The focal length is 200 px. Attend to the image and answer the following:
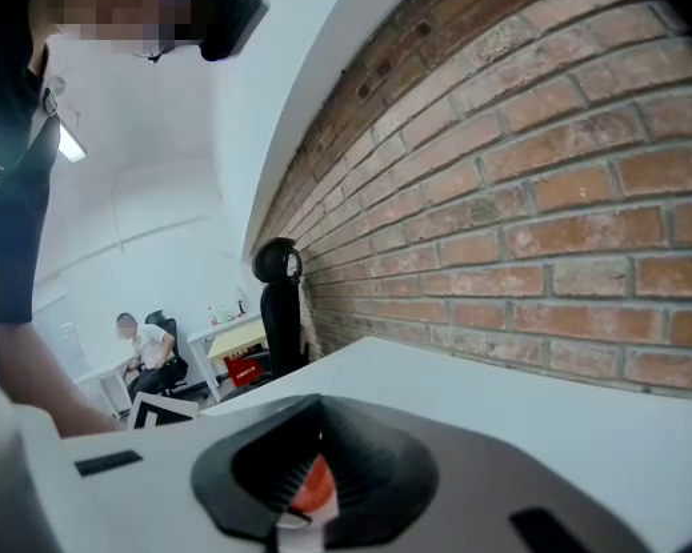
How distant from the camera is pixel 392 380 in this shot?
37.0 cm

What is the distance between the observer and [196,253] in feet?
6.46

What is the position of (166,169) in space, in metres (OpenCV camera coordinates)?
(-2.206, -1.421, 1.857)

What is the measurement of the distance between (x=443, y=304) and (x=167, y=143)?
307.1 cm

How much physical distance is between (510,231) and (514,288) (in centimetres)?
8.7

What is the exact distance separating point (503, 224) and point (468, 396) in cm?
26.9

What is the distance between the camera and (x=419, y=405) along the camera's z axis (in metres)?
0.28

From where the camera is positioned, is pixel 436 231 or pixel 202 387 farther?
pixel 202 387

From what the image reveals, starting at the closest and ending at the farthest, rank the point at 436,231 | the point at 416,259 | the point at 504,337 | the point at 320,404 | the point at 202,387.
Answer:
the point at 320,404, the point at 504,337, the point at 436,231, the point at 416,259, the point at 202,387

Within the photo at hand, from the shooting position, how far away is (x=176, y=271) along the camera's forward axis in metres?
1.83

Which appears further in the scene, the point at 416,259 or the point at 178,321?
the point at 178,321

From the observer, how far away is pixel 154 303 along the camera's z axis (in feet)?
5.44

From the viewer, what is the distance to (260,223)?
1.25 metres

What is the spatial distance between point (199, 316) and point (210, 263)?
0.62m

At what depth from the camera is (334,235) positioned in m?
0.66

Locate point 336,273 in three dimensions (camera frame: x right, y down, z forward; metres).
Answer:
(-0.032, -0.010, 0.702)

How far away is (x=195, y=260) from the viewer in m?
1.95
